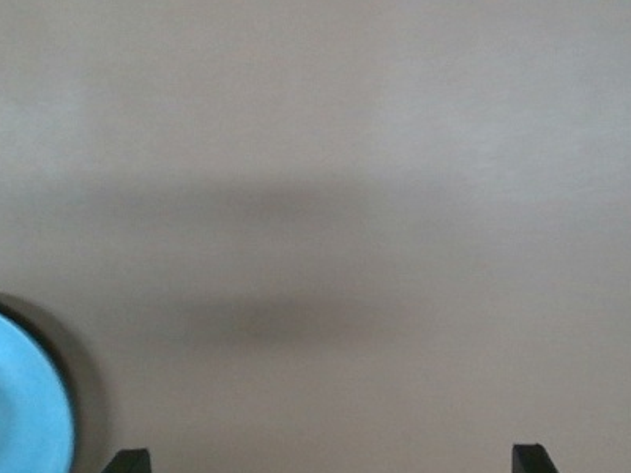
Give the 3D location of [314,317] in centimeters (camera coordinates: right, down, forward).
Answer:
(0.0, 5.9, 45.0)

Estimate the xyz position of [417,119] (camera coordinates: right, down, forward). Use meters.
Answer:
(0.071, -0.082, 0.420)

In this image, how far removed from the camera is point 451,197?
42.3 centimetres

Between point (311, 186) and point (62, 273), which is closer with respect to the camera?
point (311, 186)

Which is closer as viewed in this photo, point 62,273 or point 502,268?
point 502,268

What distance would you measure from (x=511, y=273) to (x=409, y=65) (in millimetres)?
163

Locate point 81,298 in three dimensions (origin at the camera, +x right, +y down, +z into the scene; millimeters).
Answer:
(-175, 47, 477)

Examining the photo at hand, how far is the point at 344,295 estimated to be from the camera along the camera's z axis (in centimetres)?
44.4

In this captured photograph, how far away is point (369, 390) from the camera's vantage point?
0.45 m

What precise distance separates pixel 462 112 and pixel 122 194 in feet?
0.83

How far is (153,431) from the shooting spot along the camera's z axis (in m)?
0.48

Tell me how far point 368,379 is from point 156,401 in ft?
0.53

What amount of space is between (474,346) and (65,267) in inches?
12.16

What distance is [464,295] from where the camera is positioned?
1.411 ft

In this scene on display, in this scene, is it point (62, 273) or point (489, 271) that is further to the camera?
point (62, 273)

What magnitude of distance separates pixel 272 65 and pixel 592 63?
0.724 feet

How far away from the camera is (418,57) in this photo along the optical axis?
415 millimetres

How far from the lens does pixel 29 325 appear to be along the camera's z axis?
0.49m

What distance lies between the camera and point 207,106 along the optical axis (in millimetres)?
443

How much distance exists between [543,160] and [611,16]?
0.346 feet

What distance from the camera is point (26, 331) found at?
0.49 m
